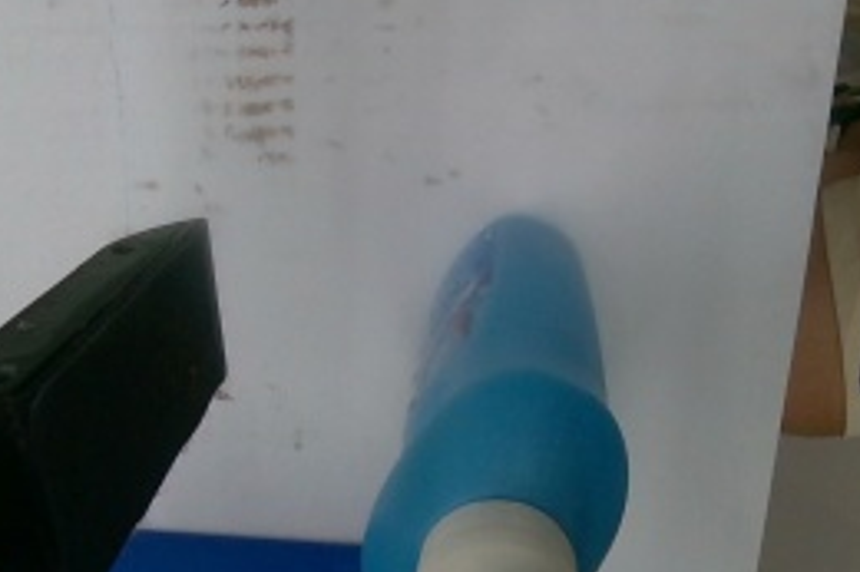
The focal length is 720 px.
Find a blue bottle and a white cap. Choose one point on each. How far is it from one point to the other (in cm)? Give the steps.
Blue bottle: pixel (504, 497), depth: about 13.5 cm
White cap: pixel (497, 553), depth: about 12.2 cm
Gap across the image: about 0.5 cm
Depth gap = 13.5 - 12.2 = 1.3 cm
Straight-line distance = sqrt(gap across the image^2 + depth gap^2) = sqrt(0.5^2 + 1.3^2) = 1.4 cm
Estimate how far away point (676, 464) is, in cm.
32.0
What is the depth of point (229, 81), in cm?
29.3
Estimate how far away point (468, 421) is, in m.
0.146
